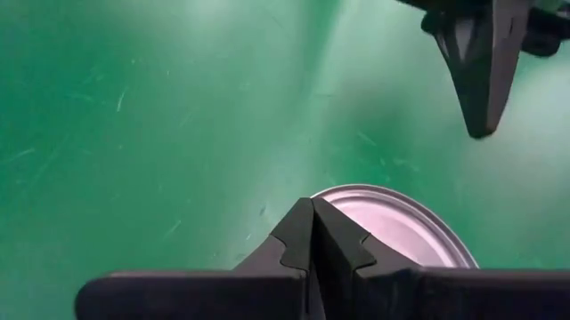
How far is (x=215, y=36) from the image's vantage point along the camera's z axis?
6.98 inches

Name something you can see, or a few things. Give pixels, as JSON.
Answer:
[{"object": "silver-lidded tin", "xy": [402, 226]}]

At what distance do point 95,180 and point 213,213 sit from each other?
2.02 inches

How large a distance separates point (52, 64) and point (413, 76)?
0.684ft

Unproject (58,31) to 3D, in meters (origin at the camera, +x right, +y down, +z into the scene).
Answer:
(-0.125, -0.072, 0.156)

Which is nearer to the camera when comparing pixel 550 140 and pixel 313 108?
pixel 313 108

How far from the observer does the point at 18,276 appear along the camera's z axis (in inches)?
3.94

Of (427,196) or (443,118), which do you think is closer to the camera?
(427,196)

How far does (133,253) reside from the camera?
11.1 cm

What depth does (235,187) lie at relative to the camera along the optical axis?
0.130 metres

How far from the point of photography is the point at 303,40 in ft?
0.616

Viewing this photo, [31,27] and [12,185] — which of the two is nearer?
[12,185]

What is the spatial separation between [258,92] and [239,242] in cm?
8.2

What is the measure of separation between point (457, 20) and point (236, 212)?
0.456ft

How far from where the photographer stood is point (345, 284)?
2.49 inches

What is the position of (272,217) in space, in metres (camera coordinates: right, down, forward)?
(-0.006, 0.023, 0.125)

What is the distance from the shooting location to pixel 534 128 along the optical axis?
0.192 m

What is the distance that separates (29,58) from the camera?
5.67 inches
